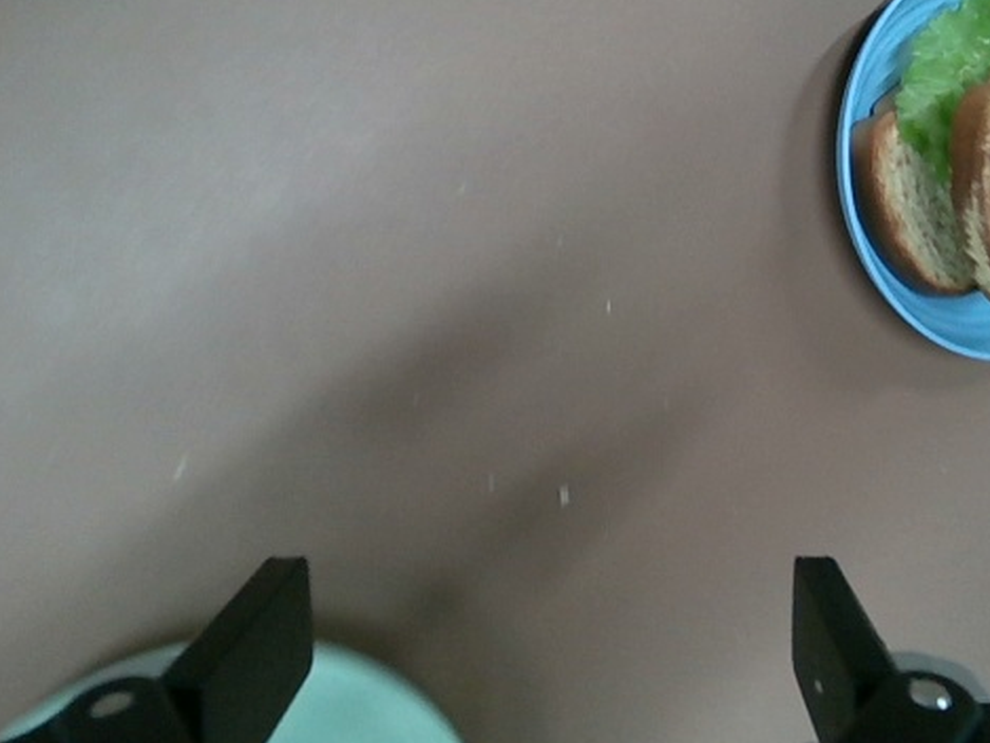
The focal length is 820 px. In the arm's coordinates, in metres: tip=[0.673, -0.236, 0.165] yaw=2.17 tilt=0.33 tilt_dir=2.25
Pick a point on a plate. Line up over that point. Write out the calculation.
Plate: at (967, 324)
Where the gripper would land: (439, 394)
Gap right in the image ≈ 0.258 m
Gap up in the image ≈ 0.015 m
Image right, in the arm's axes = (cos(yaw), sin(yaw)) = (cos(2.17), sin(2.17)) = (-0.564, 0.826)
Image up, in the arm's axes = (-sin(yaw), cos(yaw)) = (-0.826, -0.564)
Move = gap right · image right + gap up · image up = 0.258 · (-0.564, 0.826) + 0.015 · (-0.826, -0.564) = (-0.158, 0.205) m
Target = tip + move = (0.673, -0.236) + (-0.158, 0.205) = (0.515, -0.031) m
Length of the move = √((-0.158)² + 0.205²) = 0.259 m
Lined up to begin with (within 0.02 m)? 0.259 ≥ 0.02, so no
